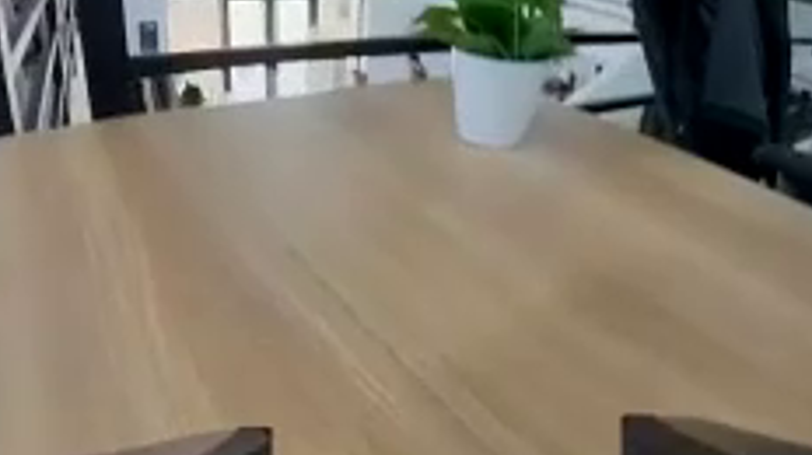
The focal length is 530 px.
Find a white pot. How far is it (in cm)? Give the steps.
Location: (495, 96)
Edges: (455, 96), (538, 106)
Size in the image = sqrt((538 - 455)^2 + (106 - 96)^2) = 84 px
Real size: about 8.9 cm
Depth = focal length * real size / size in the image = 530 * 8.9 / 84 = 56.2 cm
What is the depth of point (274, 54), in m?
0.769
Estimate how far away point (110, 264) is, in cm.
31.8
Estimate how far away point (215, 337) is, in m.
0.276
